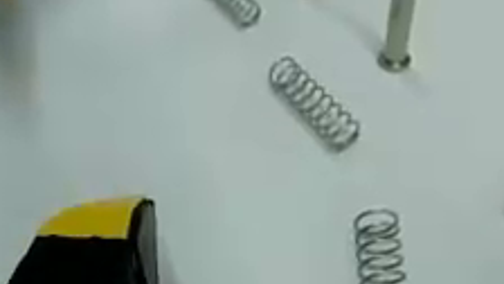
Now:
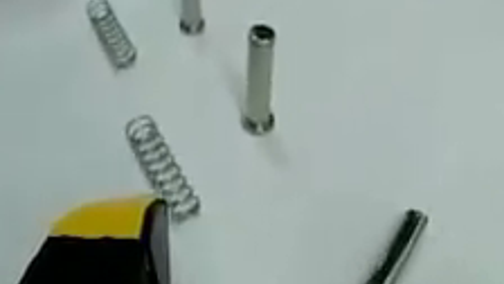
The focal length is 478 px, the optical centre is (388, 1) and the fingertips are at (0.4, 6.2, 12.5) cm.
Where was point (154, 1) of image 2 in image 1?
out of view
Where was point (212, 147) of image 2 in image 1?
[358, 82]
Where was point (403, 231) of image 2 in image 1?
out of view
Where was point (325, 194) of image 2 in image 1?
[472, 114]
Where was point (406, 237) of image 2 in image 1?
out of view
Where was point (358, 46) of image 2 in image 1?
out of view
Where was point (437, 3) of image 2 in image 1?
out of view
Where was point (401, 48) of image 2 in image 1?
out of view
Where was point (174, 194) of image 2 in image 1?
[334, 124]
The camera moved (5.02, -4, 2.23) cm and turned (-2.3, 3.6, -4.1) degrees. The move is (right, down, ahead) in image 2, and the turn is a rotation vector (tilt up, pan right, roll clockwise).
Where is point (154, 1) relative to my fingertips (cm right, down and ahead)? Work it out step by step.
In image 1: out of view, so can't triangulate
Depth: about 28.8 cm
Right of the camera: about -15.4 cm
Down from the camera: about 0.0 cm
From the fingertips = (right, down, depth) - fingertips = (-15.4, 0.0, 28.8) - (0.4, 6.2, 12.5) = (-15.8, -6.2, 16.3) cm
If I closed now, would that point be between the fingertips? no
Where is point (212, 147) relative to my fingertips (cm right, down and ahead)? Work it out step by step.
In image 1: (358, 82)
Lens distortion: too large to triangulate
Depth: about 20.9 cm
Right of the camera: about -8.4 cm
Down from the camera: about 6.9 cm
From the fingertips = (right, down, depth) - fingertips = (-8.4, 6.9, 20.9) - (0.4, 6.2, 12.5) = (-8.8, 0.7, 8.4) cm
If I closed now, would that point be between the fingertips? no
